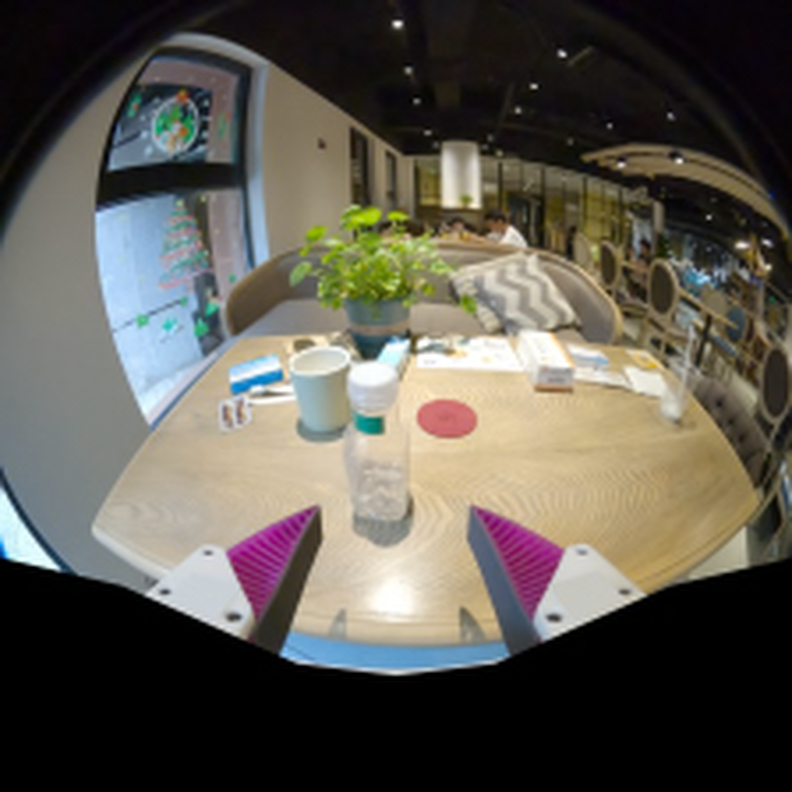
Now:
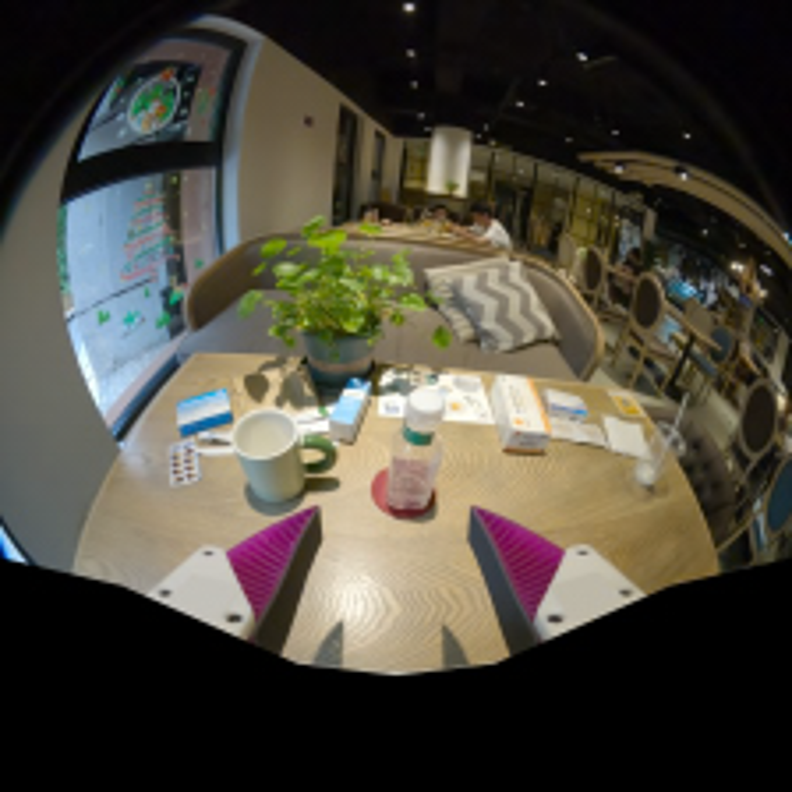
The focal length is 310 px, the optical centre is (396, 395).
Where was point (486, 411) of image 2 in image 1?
[515, 363]
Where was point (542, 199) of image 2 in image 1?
[554, 205]
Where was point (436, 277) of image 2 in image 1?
[460, 276]
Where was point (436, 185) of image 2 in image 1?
[451, 200]
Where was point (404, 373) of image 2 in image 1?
[438, 338]
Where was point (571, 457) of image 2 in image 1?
[597, 395]
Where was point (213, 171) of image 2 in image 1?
[239, 192]
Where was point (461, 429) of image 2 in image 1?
[494, 374]
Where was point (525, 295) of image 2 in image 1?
[543, 285]
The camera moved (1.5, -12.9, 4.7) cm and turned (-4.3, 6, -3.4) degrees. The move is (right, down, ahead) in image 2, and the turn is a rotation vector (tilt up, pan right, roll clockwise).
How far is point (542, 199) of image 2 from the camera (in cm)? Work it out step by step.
Match in image 1: (554, 205)
Lens distortion: too large to triangulate
Depth by eye ≈ 470.8 cm
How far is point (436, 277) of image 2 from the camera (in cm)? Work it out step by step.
Match in image 1: (460, 276)
Lens distortion: too large to triangulate
Depth by eye ≈ 133.7 cm
